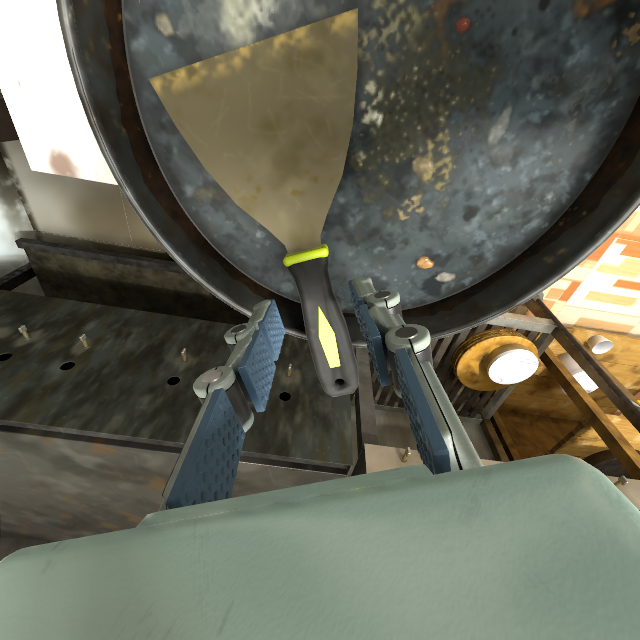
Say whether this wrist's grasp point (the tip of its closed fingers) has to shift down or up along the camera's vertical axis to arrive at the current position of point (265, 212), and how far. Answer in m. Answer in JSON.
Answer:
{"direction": "up", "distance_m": 0.071}

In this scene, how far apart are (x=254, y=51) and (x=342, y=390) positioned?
0.222 m

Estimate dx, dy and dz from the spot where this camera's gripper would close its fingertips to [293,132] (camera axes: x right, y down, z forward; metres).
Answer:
(-0.013, -0.112, 0.009)

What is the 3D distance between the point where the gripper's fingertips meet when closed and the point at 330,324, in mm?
49

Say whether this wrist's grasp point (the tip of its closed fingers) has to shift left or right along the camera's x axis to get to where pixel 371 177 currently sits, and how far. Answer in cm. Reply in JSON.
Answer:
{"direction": "right", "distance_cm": 3.8}

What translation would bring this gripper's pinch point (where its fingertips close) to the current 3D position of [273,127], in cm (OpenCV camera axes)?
(-2.5, -11.5, 0.8)

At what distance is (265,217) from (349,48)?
10.1 centimetres

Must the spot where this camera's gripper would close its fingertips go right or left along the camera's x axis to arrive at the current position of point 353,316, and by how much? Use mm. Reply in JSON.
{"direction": "right", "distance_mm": 32}

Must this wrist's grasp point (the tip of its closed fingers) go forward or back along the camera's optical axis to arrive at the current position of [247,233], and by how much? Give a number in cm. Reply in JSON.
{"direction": "forward", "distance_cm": 6.4}

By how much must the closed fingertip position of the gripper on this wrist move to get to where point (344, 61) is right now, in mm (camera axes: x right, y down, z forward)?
(16, -143, -4)

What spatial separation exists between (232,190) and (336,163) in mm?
67

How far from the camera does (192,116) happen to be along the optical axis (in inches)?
6.97

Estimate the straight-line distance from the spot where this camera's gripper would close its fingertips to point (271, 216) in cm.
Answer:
8.0

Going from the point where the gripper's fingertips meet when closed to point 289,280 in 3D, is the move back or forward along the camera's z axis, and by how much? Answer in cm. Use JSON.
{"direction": "forward", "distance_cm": 8.7}

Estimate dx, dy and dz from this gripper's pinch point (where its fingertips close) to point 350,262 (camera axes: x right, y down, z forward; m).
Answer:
(0.027, -0.047, 0.074)

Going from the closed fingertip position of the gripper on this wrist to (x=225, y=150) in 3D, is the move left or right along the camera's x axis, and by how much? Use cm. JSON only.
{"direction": "left", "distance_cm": 5.5}

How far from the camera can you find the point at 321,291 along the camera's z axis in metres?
0.208

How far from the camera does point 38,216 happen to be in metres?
1.189

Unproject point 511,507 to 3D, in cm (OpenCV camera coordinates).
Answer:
(2.3, 2.3, 3.7)

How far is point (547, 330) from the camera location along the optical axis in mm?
1145
